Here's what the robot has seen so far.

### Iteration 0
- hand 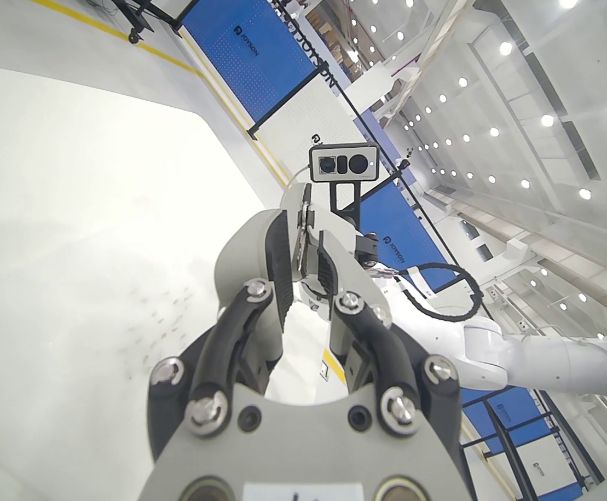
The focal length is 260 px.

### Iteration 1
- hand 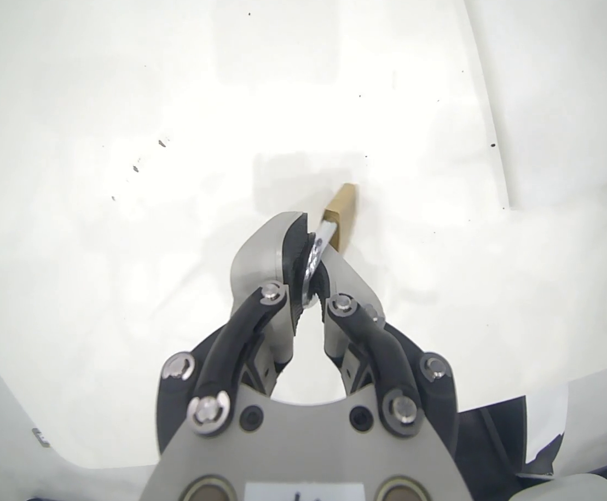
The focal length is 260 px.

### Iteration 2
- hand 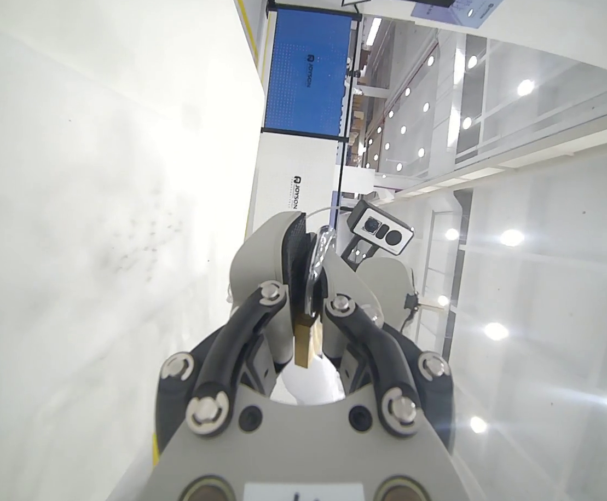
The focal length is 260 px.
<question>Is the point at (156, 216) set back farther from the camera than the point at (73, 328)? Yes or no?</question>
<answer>Yes</answer>
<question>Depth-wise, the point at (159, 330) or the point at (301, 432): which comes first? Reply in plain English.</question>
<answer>Between the point at (159, 330) and the point at (301, 432), the one that comes first in depth is the point at (301, 432).</answer>
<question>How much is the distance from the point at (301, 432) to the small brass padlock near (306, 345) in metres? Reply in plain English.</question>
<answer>The Euclidean distance from the point at (301, 432) to the small brass padlock near (306, 345) measures 0.06 metres.</answer>
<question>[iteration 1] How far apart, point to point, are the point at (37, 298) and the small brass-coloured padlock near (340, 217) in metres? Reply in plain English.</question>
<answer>The distance separating the point at (37, 298) and the small brass-coloured padlock near (340, 217) is roughly 0.24 metres.</answer>
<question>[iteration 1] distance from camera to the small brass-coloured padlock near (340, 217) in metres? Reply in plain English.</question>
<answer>The small brass-coloured padlock near (340, 217) appears at a camera distance of 0.13 metres.</answer>
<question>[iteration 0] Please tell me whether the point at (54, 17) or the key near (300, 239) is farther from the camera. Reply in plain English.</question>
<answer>When the point at (54, 17) and the key near (300, 239) are compared by camera distance, the farther is the point at (54, 17).</answer>
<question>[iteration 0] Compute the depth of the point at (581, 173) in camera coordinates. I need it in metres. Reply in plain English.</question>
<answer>Seen from the camera, the point at (581, 173) lies at a depth of 3.64 metres.</answer>
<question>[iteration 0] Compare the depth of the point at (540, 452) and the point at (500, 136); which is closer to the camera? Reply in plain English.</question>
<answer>Looking at the point at (540, 452) and the point at (500, 136), the camera sits closer to the point at (540, 452).</answer>
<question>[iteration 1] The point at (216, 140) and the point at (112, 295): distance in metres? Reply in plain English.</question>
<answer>The straight-line distance between the point at (216, 140) and the point at (112, 295) is 0.14 metres.</answer>
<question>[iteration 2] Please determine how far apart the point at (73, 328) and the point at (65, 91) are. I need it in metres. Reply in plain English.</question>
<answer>The vector from the point at (73, 328) to the point at (65, 91) has a length of 0.15 metres.</answer>
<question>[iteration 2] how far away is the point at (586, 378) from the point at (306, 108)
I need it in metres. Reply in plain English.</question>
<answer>The point at (586, 378) lies at a distance from the point at (306, 108) of about 5.25 metres.</answer>
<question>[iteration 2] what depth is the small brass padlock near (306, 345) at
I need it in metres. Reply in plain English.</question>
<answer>The camera sees the small brass padlock near (306, 345) at a depth of 0.12 metres.</answer>
